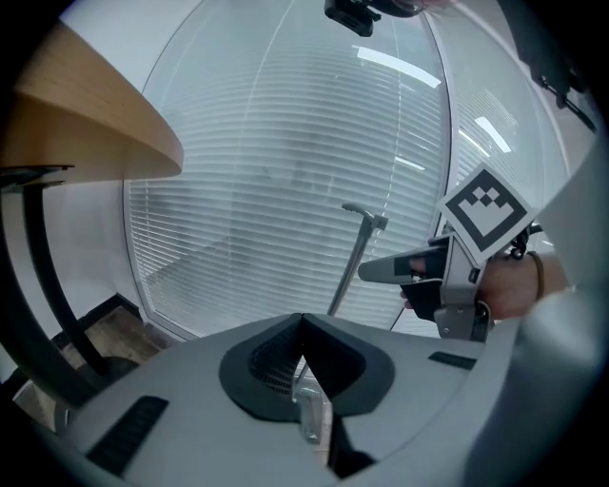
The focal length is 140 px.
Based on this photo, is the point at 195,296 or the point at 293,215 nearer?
the point at 293,215

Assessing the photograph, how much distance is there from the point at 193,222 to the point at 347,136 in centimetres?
45.6

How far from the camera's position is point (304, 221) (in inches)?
13.09

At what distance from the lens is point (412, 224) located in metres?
0.319

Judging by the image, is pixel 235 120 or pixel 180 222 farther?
pixel 180 222

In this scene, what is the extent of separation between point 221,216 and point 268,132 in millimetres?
237

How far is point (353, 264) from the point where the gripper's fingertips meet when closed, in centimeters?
14.9

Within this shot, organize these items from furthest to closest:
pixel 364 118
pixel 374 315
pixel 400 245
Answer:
pixel 374 315 > pixel 400 245 > pixel 364 118

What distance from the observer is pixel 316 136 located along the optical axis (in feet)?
0.910

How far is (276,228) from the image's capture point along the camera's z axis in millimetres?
342

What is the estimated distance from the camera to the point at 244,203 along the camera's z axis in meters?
0.327

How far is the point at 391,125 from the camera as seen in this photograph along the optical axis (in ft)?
0.841

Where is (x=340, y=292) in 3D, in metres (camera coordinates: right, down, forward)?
(0.070, 0.094, 0.262)

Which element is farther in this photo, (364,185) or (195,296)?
(195,296)

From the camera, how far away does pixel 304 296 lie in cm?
38.9

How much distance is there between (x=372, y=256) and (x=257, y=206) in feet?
1.025

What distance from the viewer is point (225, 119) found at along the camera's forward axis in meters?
0.267

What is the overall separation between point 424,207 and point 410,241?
0.097 metres

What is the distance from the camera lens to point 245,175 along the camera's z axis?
1.011 ft

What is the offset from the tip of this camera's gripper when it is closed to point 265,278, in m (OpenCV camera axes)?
(-0.115, 0.043, 0.272)

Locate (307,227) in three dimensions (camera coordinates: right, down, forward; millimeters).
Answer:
(9, -37, 336)

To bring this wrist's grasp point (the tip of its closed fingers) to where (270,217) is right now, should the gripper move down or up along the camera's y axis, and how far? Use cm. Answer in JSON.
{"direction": "up", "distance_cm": 11.6}

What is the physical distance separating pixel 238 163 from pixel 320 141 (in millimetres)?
197

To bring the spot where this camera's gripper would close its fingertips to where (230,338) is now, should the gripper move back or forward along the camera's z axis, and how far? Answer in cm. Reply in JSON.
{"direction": "back", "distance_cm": 4.9}

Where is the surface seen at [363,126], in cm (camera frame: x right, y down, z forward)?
(13.7, -27.2, 26.4)

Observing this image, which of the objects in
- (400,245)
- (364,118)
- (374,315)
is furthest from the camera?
(374,315)

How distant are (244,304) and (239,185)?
0.352 meters
